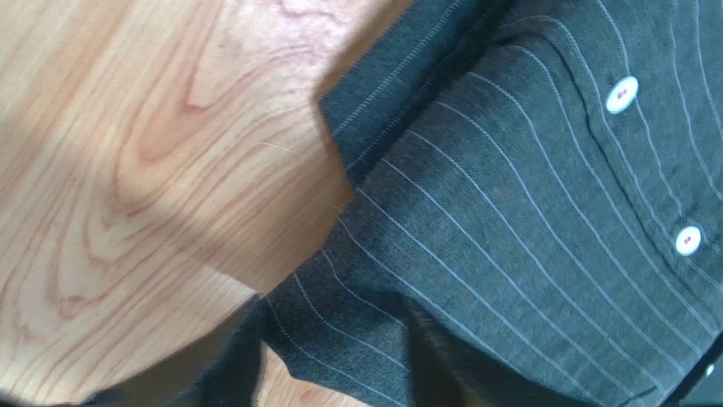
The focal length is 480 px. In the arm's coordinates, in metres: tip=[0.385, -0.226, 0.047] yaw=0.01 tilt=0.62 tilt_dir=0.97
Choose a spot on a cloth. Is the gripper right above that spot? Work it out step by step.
Cloth: pixel (529, 199)
Going straight down, the gripper lands at: (333, 310)
Offset right in the image ≈ 0.069 m
Offset up in the image ≈ 0.029 m
Image right, in the arm's axes = (cos(yaw), sin(yaw)) = (cos(0.01), sin(0.01)) = (1.000, 0.010)
Image up, in the arm's axes = (-sin(yaw), cos(yaw)) = (-0.010, 1.000)
Move = offset right * image right + offset up * image up = 0.069 * (1.000, 0.010) + 0.029 * (-0.010, 1.000) = (0.069, 0.030) m
Goal = tip + move = (0.385, -0.226) + (0.069, 0.030) = (0.454, -0.196) m
Length of the move = sqrt(0.069^2 + 0.030^2) = 0.075 m
Lined up (within 0.02 m)? 0.075 >= 0.02, so no
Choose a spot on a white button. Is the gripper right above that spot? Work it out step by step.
White button: pixel (622, 94)
Going straight down, the gripper lands at: (333, 310)
Offset right in the image ≈ 0.107 m
Offset up in the image ≈ 0.062 m
Image right, in the arm's axes = (cos(yaw), sin(yaw)) = (cos(0.01), sin(0.01)) = (1.000, 0.010)
Image up, in the arm's axes = (-sin(yaw), cos(yaw)) = (-0.010, 1.000)
Move = offset right * image right + offset up * image up = 0.107 * (1.000, 0.010) + 0.062 * (-0.010, 1.000) = (0.106, 0.063) m
Goal = tip + move = (0.385, -0.226) + (0.106, 0.063) = (0.491, -0.163) m
Length of the move = sqrt(0.106^2 + 0.063^2) = 0.123 m
Lined up (within 0.02 m)? 0.123 >= 0.02, so no
